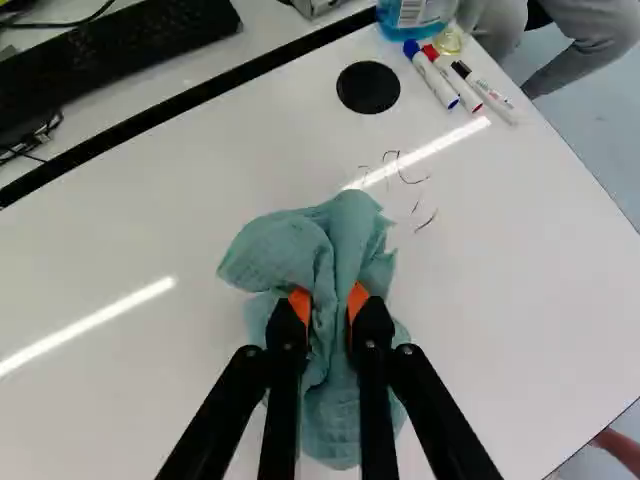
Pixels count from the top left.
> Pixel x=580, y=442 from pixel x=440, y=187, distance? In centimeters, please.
32.4
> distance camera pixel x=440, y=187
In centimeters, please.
30.9
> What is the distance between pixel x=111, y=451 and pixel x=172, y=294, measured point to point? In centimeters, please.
17.6
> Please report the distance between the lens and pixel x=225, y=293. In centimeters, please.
28.3
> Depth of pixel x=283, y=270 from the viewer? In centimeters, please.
12.6
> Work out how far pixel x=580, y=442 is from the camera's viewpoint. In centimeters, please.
24.4
